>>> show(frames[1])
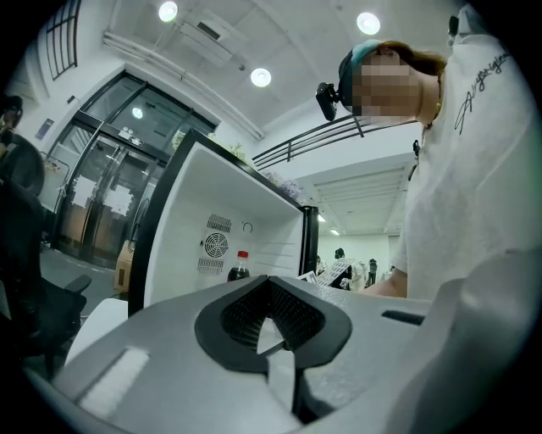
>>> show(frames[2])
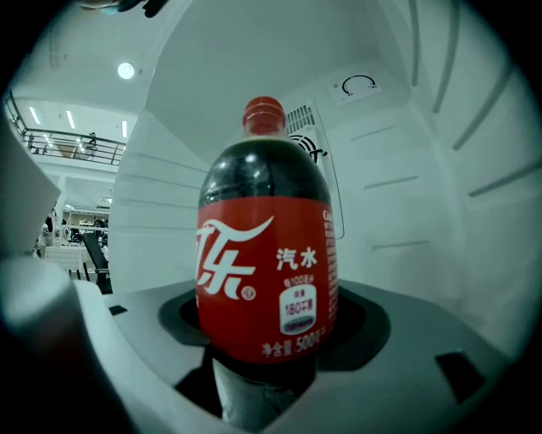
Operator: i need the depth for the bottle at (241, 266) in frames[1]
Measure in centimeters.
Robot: 33 centimeters
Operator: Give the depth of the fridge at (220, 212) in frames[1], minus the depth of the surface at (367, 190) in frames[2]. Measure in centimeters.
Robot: 32 centimeters
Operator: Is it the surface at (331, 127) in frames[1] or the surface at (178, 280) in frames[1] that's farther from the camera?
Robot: the surface at (331, 127) in frames[1]
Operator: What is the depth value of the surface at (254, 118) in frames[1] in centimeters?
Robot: 375 centimeters
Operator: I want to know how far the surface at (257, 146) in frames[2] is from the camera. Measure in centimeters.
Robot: 7 centimeters
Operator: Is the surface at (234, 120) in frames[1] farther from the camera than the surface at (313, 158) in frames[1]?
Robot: yep
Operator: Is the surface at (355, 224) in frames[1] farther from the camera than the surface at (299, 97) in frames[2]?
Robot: yep
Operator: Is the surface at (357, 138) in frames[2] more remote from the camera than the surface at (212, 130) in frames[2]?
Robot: nope
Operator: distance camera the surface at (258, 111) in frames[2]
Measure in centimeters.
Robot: 8 centimeters
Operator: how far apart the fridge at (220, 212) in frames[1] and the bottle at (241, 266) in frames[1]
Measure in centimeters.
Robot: 20 centimeters
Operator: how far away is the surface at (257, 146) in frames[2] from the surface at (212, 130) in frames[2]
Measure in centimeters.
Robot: 26 centimeters
